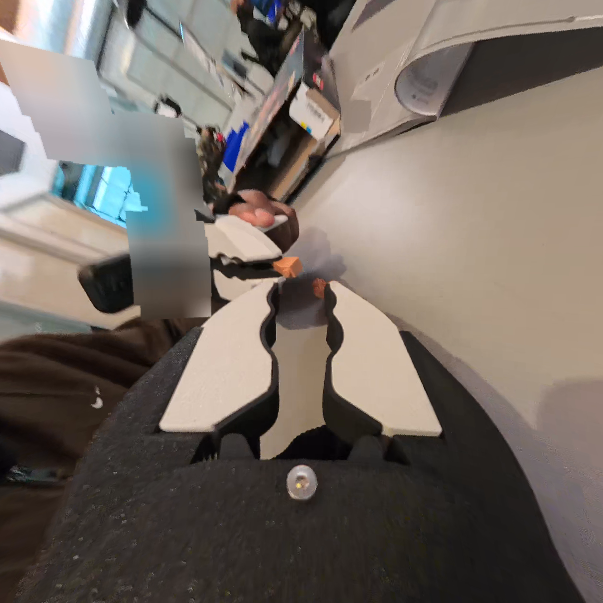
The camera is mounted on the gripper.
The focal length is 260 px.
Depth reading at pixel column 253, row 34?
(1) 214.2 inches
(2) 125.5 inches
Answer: 2
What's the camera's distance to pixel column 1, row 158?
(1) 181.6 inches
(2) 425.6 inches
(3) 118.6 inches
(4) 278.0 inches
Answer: 3
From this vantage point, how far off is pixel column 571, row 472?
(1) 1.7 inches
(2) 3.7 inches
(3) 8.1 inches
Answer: 2
